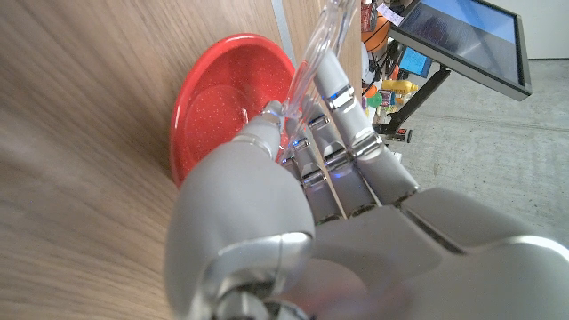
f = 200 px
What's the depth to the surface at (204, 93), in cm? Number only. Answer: 18.9
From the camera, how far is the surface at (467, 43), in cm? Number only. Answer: 58.8
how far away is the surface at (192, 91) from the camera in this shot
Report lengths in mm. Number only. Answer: 130
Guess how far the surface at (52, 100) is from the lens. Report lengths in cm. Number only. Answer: 11.6
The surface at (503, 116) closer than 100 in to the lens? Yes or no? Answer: Yes
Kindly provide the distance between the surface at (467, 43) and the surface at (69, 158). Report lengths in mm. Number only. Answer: 890
